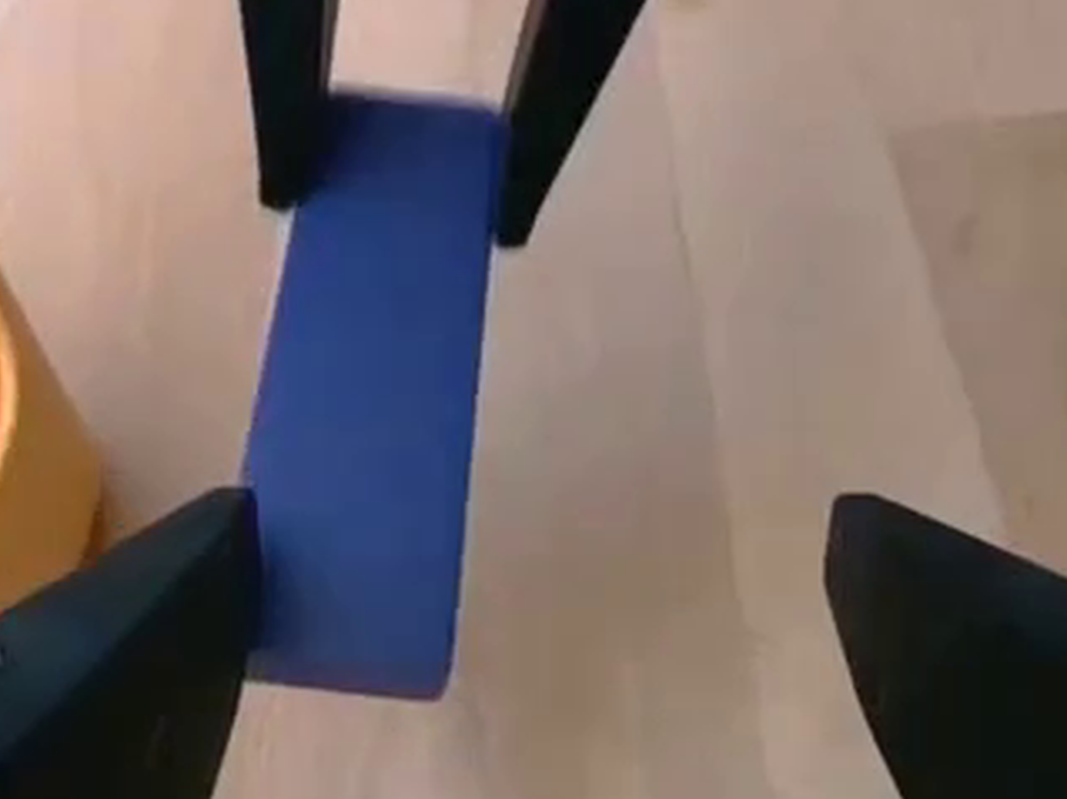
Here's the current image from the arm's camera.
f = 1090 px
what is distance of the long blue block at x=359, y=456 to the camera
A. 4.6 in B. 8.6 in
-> A
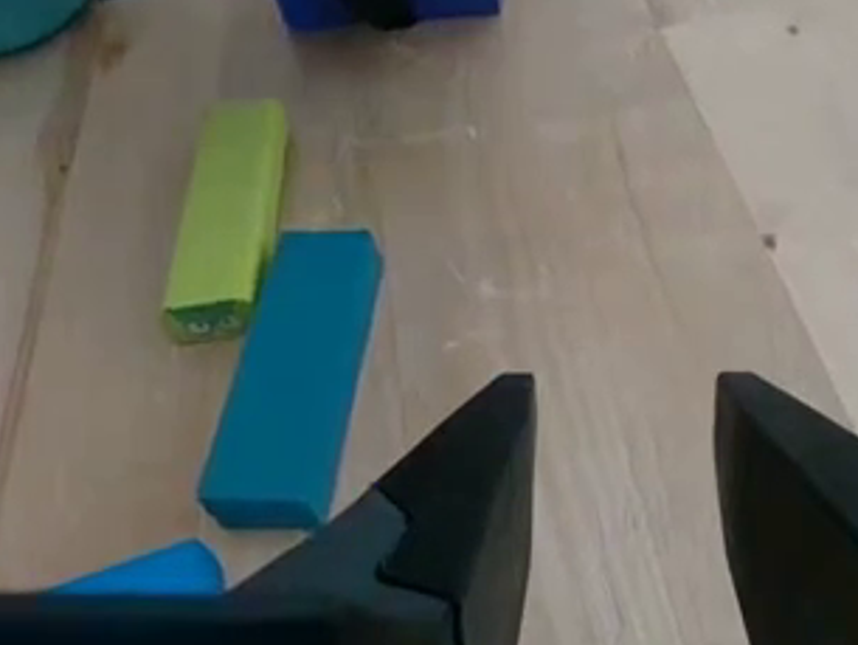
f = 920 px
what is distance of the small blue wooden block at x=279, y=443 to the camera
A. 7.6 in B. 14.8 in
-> A
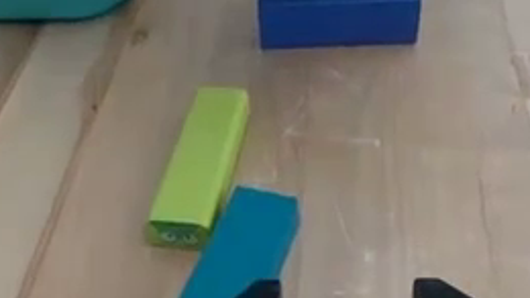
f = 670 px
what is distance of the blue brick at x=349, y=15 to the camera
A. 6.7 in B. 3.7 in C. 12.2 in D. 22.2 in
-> C
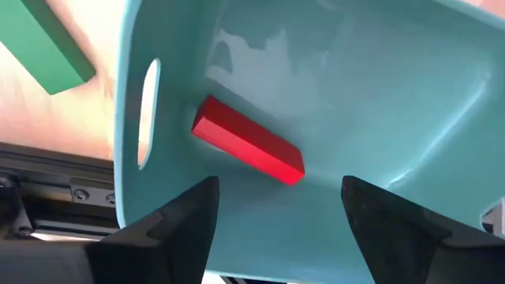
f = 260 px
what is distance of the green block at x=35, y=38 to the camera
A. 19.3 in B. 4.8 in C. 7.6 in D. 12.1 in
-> B
